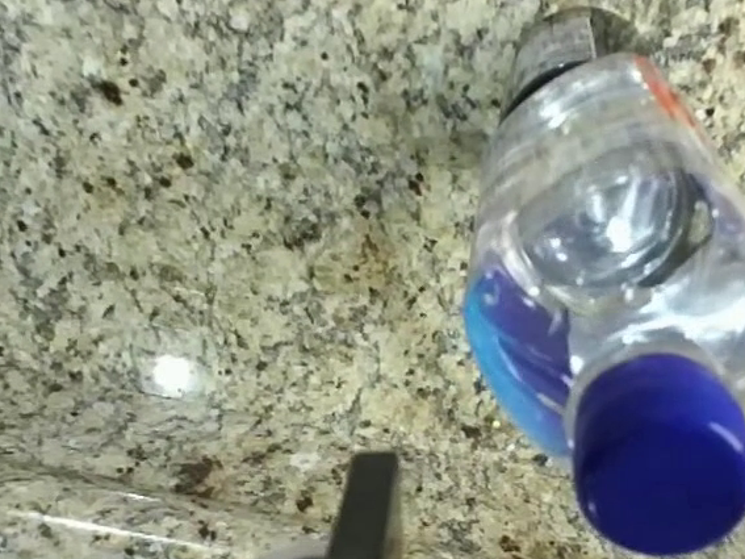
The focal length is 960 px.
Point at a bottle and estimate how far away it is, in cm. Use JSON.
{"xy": [635, 330], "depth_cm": 18.0}
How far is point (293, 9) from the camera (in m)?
0.406
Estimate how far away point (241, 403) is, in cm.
51.1
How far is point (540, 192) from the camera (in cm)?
20.3
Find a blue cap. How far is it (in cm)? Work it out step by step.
Pixel: (665, 445)
Endpoints: (634, 359), (687, 551)
Size in pixels = √((687 − 634)² + (551 − 359)²) = 199 px
Real size ≈ 3.3 cm
Distance = focal length × real size ÷ size in pixels = 960 × 3.3 ÷ 199 = 15.9 cm
